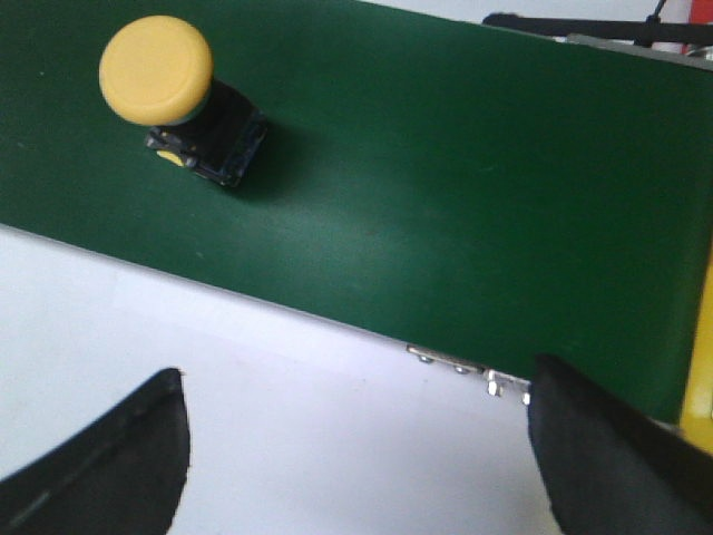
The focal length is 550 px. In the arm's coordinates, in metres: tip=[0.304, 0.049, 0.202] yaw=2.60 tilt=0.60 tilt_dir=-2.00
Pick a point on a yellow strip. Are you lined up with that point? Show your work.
Yellow strip: pixel (702, 344)
Where the gripper would land, going straight down: (391, 395)
Offset right in the picture: about 0.132 m
Offset up in the picture: about 0.020 m
Picture right, in the arm's axes = (cos(yaw), sin(yaw)) = (cos(2.60), sin(2.60)) = (-0.857, 0.516)
Picture up, in the arm's axes = (-sin(yaw), cos(yaw)) = (-0.516, -0.857)
Move = offset right * picture right + offset up * picture up = 0.132 * (-0.857, 0.516) + 0.020 * (-0.516, -0.857) = (-0.123, 0.051) m
New position = tip + move = (0.304, 0.049) + (-0.123, 0.051) = (0.181, 0.100) m
Distance to move = sqrt((-0.123)^2 + 0.051^2) = 0.133 m
Lined up (within 0.02 m)? 0.133 >= 0.02, so no
